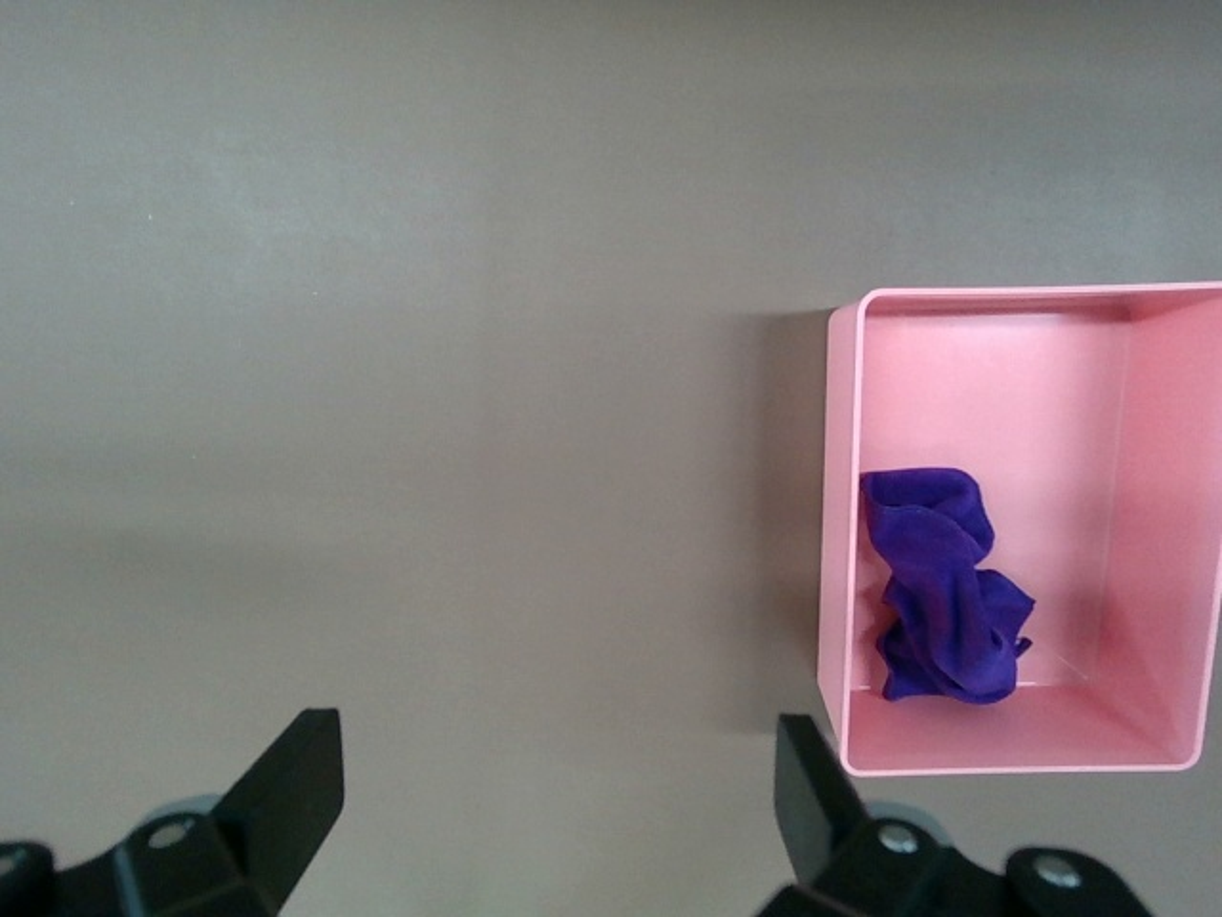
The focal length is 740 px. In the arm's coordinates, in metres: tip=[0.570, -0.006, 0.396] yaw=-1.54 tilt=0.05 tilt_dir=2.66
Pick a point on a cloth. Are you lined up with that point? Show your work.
Cloth: pixel (948, 610)
Spot straight below the gripper: (607, 458)
Offset right in the image: about 0.236 m
Offset up in the image: about -0.101 m
Image right, in the arm's axes = (cos(yaw), sin(yaw)) = (cos(-1.54), sin(-1.54)) = (0.031, -1.000)
Image up, in the arm's axes = (-sin(yaw), cos(yaw)) = (1.000, 0.031)
Move = offset right * image right + offset up * image up = 0.236 * (0.031, -1.000) + (-0.101) * (1.000, 0.031) = (-0.094, -0.239) m
Target = tip + move = (0.570, -0.006) + (-0.094, -0.239) = (0.476, -0.245) m
Length of the move = sqrt((-0.094)^2 + (-0.239)^2) = 0.257 m
Lined up (within 0.02 m)? 0.257 >= 0.02, so no
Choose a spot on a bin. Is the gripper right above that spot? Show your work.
Bin: pixel (841, 575)
Spot straight below the gripper: (607, 458)
Offset right in the image: about 0.160 m
Offset up in the image: about -0.074 m
Image right, in the arm's axes = (cos(yaw), sin(yaw)) = (cos(-1.54), sin(-1.54)) = (0.031, -1.000)
Image up, in the arm's axes = (-sin(yaw), cos(yaw)) = (1.000, 0.031)
Move = offset right * image right + offset up * image up = 0.160 * (0.031, -1.000) + (-0.074) * (1.000, 0.031) = (-0.069, -0.162) m
Target = tip + move = (0.570, -0.006) + (-0.069, -0.162) = (0.501, -0.168) m
Length of the move = sqrt((-0.069)^2 + (-0.162)^2) = 0.176 m
Lined up (within 0.02 m)? 0.176 >= 0.02, so no
